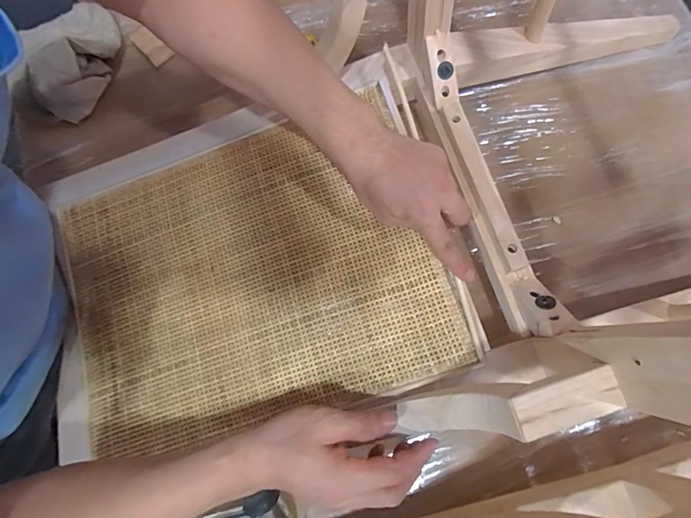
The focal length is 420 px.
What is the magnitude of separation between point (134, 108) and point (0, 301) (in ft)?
1.432

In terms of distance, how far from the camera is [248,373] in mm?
474

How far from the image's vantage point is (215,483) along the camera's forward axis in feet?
1.181

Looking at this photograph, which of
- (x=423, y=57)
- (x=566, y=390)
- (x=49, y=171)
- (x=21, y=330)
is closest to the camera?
(x=566, y=390)

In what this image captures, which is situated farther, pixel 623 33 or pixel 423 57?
pixel 623 33

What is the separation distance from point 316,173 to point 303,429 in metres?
0.283

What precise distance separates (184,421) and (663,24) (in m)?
0.813

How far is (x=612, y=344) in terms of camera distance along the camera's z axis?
26.2cm

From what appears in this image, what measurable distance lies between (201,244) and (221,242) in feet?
0.087

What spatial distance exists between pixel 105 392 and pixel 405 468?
37.1 centimetres

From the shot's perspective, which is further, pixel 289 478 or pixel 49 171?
pixel 49 171

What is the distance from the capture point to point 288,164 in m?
0.513

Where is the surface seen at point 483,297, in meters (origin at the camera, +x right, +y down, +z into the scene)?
(0.173, 0.048, 0.512)

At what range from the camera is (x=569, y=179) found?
543mm

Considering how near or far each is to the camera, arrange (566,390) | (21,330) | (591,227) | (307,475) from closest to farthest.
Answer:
(566,390) < (21,330) < (307,475) < (591,227)

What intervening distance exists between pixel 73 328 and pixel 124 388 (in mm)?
108

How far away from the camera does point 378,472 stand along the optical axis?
13.74 inches

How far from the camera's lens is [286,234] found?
49.7 centimetres

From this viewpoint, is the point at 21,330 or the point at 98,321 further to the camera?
the point at 98,321

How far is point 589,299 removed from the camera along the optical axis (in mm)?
495

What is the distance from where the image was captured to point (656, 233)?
511 millimetres

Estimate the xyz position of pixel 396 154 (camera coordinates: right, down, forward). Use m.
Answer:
(0.047, -0.096, 0.382)

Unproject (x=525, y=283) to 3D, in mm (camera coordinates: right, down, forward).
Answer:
(186, 25, 419)
